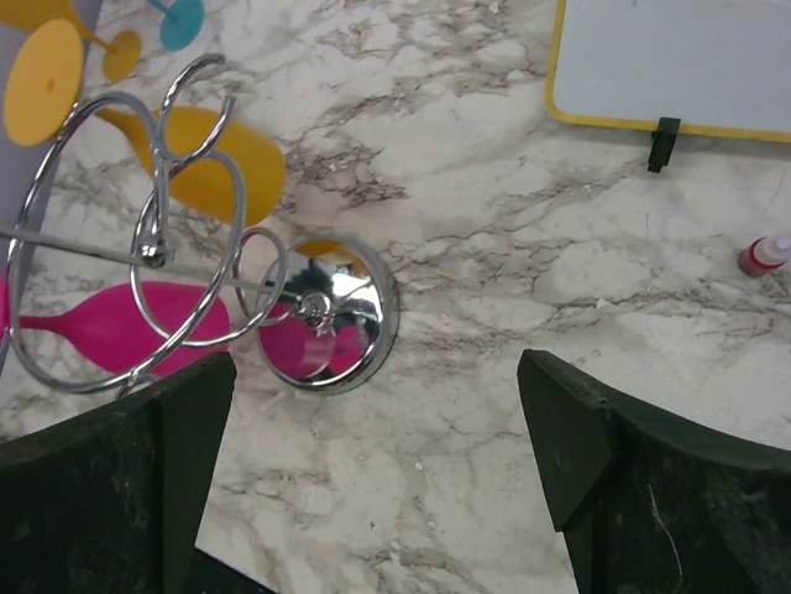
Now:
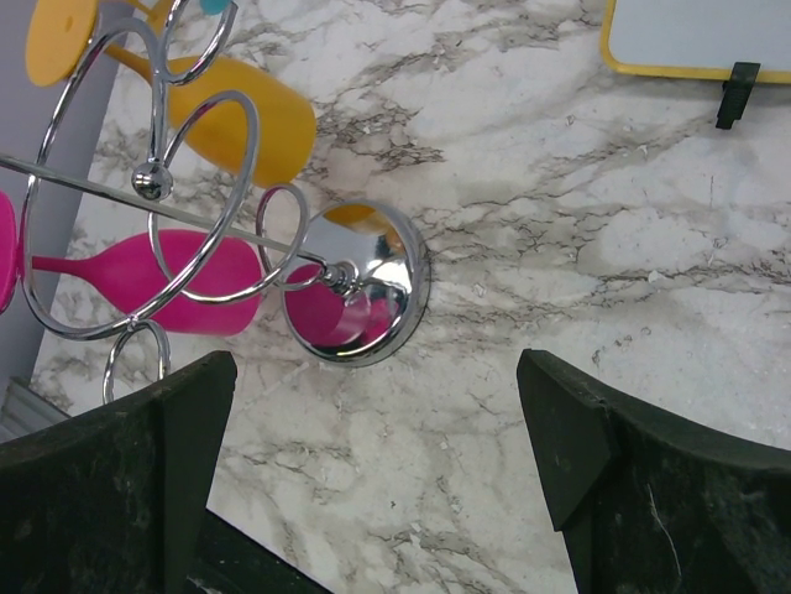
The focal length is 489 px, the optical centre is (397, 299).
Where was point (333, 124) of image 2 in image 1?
[299, 161]
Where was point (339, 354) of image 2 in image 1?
[314, 384]
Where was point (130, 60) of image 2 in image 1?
[109, 115]
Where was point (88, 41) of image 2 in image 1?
[73, 105]
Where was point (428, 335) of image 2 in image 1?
[399, 363]
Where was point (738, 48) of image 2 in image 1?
[662, 105]
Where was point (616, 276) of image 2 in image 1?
[568, 304]
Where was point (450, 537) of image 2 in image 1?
[428, 553]
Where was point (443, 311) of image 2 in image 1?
[412, 339]
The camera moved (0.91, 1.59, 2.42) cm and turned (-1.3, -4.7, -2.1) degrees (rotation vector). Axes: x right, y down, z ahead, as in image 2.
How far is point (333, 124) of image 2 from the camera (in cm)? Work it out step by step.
Same point in image 1: (299, 161)
Lens distortion: small
Without the rotation = (299, 161) rotated by (1.3, 4.7, 2.1) degrees = (345, 148)
Parallax in y = 148 − 124 = 24 px
Pixels from centre = 148 − 299 = -151 px
Depth = (focal length × move down − pixels from centre × move ahead) ÷ parallax = (489 × 1.59 − (-151) × 2.42) ÷ 24 = (777.51 − (-365.42)) ÷ 24 = 1142.93 ÷ 24 = 47.6 cm
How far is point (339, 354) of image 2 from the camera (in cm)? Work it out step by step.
Same point in image 1: (314, 384)
Lens distortion: small
Without the rotation = (314, 384) rotated by (1.3, 4.7, 2.1) degrees = (352, 369)
Parallax in y = 369 − 354 = 15 px
Pixels from centre = 369 − 299 = 70 px
Depth = (focal length × move down − pixels from centre × move ahead) ÷ parallax = (489 × 1.59 − 70 × 2.42) ÷ 15 = (777.51 − 169.4) ÷ 15 = 608.11 ÷ 15 = 40.5 cm
